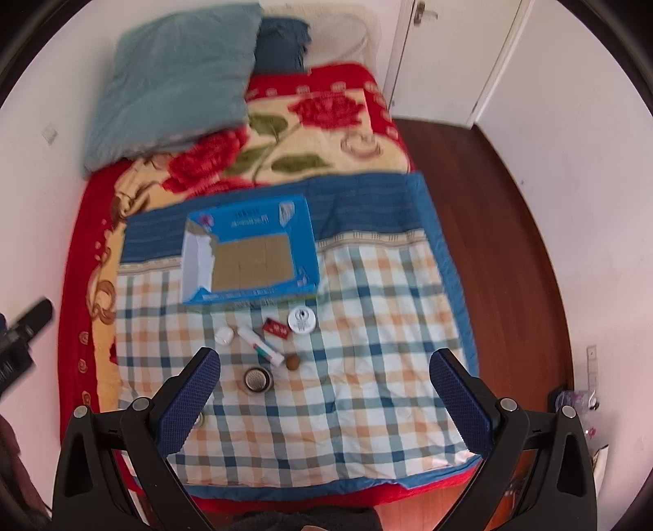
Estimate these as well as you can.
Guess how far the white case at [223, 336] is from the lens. 62.5 cm
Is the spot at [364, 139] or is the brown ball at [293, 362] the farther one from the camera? The spot at [364, 139]
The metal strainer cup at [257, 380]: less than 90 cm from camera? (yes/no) Yes
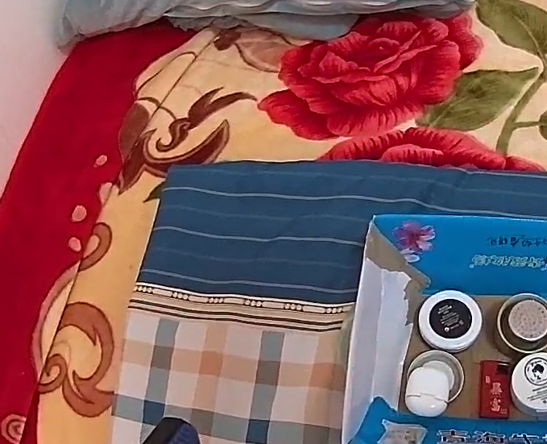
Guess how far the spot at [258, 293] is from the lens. 63.3 cm
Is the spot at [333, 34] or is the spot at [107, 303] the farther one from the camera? The spot at [333, 34]
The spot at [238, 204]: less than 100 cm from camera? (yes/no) Yes
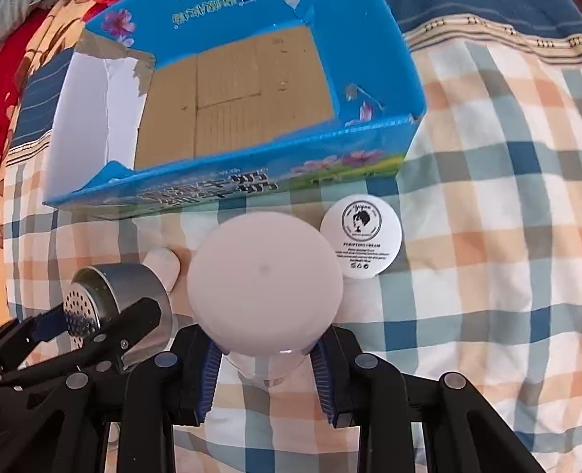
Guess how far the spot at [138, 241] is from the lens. 31.5 cm
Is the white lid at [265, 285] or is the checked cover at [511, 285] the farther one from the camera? The checked cover
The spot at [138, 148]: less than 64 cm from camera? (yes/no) Yes
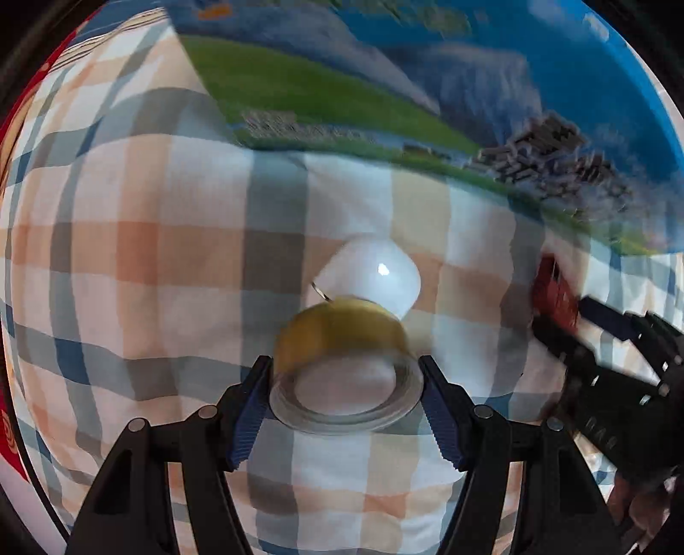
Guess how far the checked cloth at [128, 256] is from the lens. 9.7 cm
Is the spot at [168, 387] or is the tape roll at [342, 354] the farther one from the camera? The spot at [168, 387]
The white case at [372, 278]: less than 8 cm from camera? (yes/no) No
